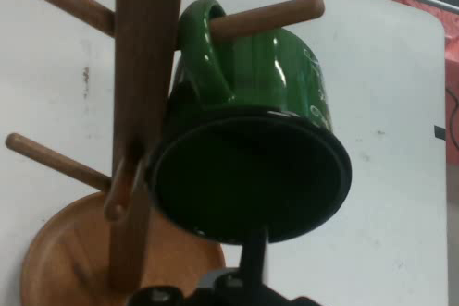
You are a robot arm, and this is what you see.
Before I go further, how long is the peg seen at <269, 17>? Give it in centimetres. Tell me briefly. The estimate for the length of the peg seen at <269, 17> is 4.5cm.
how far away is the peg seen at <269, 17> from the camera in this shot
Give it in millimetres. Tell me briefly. The z-distance from the camera to the peg seen at <269, 17> is 218mm.
